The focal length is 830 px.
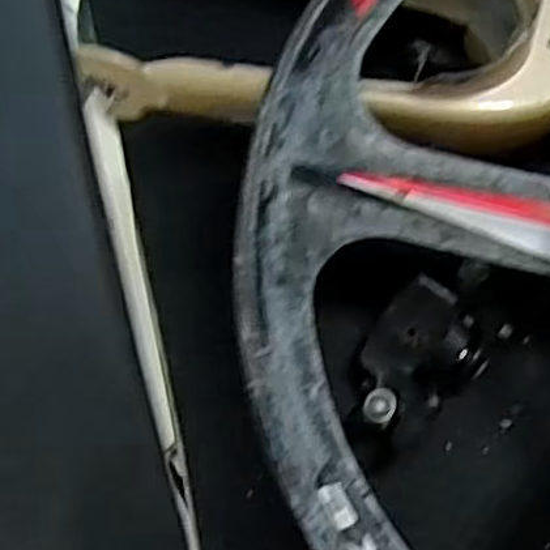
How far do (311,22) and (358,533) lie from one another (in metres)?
0.199

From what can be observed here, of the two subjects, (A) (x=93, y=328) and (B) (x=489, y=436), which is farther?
(B) (x=489, y=436)

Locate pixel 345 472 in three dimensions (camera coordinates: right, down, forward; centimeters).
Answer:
(2.7, 7.4, 31.1)

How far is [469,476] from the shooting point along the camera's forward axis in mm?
358

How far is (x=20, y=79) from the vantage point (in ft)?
0.609

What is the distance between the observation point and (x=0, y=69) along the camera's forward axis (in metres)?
0.186

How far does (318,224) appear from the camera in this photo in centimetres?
32.9

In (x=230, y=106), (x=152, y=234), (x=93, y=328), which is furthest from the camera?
(x=152, y=234)

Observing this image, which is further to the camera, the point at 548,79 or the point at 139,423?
the point at 548,79

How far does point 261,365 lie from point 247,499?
8.2 centimetres

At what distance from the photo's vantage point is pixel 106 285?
183mm

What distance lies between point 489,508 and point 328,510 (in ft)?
0.305

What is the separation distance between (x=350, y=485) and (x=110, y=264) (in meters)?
0.161

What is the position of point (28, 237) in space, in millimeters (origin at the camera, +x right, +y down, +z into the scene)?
(-51, -8, 176)

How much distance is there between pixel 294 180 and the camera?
0.329m

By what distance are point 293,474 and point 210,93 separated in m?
0.170

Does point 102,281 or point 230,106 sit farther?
point 230,106

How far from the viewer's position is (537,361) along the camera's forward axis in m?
0.376

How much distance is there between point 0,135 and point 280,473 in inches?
6.46

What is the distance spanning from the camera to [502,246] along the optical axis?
33.4 centimetres

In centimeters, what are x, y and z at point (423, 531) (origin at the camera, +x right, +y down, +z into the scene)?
(6.3, 10.8, 34.7)

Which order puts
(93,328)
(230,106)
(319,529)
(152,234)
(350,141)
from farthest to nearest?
(152,234) > (230,106) > (350,141) > (319,529) > (93,328)

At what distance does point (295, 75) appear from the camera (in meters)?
0.331
